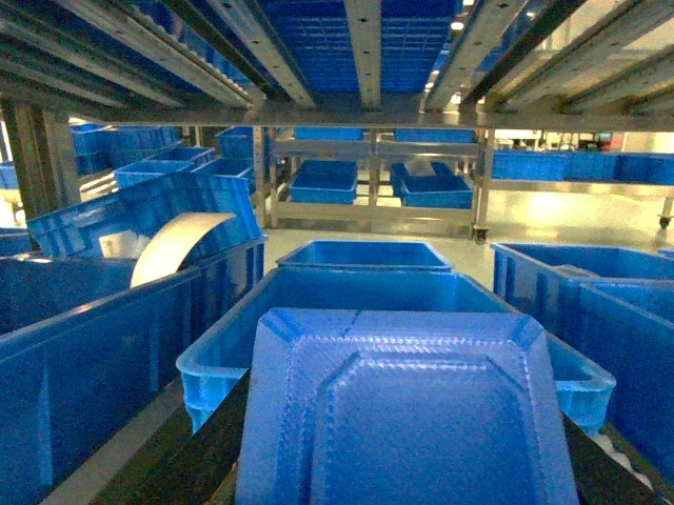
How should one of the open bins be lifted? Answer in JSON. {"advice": "Grip the rim firmly on opposite sides and keep the bin level so nothing inside spills."}
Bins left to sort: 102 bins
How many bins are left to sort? There are 102 bins left to sort.
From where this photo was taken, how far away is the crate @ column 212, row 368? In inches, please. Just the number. 12.0
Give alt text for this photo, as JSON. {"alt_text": "View beneath a metal rack of blue plastic bins, with more bins and shelving behind."}
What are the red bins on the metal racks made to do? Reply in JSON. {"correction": "The bins on the racks are blue, not red.", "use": "They look made for holding or storing items."}
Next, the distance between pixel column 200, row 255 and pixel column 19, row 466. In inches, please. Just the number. 18.0
